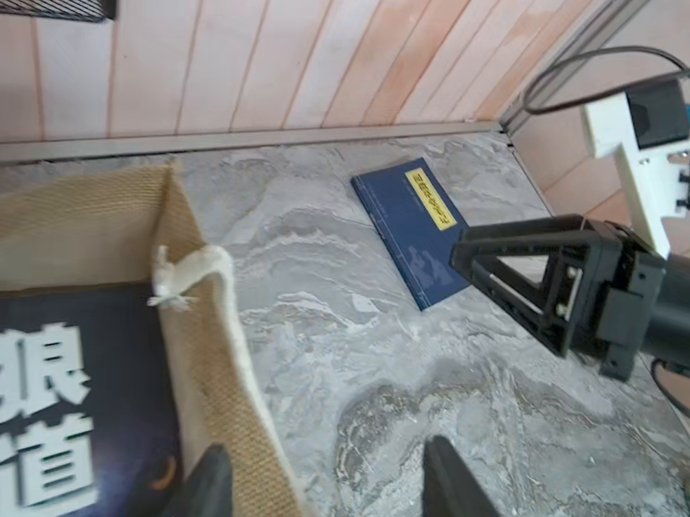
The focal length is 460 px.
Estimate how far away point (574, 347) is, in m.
0.248
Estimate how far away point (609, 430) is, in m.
0.568
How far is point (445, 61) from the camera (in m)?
0.665
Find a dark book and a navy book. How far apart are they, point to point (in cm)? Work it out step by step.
Dark book: at (0, 453), depth: about 23.4 cm
Navy book: at (408, 239), depth: about 57.8 cm
Offset in the image plane: about 27.6 cm
Depth offset = 57.8 - 23.4 = 34.4 cm
Straight-line distance = sqrt(offset in the image plane^2 + depth offset^2) = sqrt(27.6^2 + 34.4^2) = 44.1 cm
